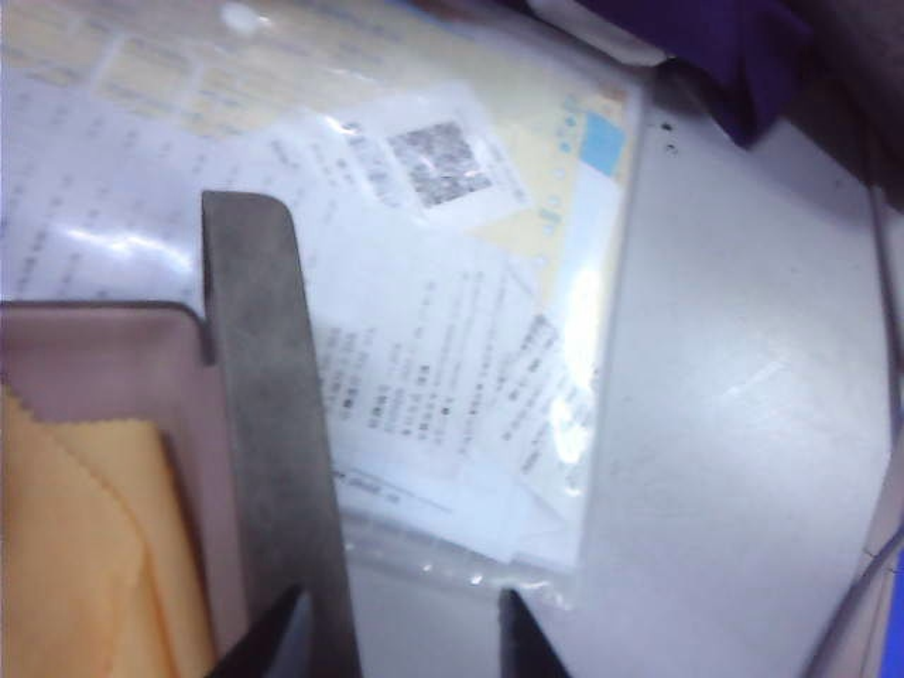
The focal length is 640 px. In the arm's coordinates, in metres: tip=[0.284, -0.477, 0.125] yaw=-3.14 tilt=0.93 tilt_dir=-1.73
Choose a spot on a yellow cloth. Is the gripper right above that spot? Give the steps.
Yellow cloth: at (71, 552)
Where the gripper would land: (352, 606)
Gap right in the picture ≈ -0.067 m
Gap up in the picture ≈ 0.009 m
Picture right, in the arm's axes = (cos(yaw), sin(yaw)) = (cos(-3.14), sin(-3.14)) = (-1.000, -0.002)
Picture up, in the arm's axes = (-sin(yaw), cos(yaw)) = (0.002, -1.000)
Move = gap right × picture right + gap up × picture up = -0.067 × (-1.000, -0.002) + 0.009 × (0.002, -1.000) = (0.067, -0.009) m
New position = tip + move = (0.284, -0.477) + (0.067, -0.009) = (0.351, -0.486) m
Distance to move = √(0.067² + (-0.009)²) = 0.068 m
Lined up (within 0.02 m)? 0.068 ≥ 0.02, so no
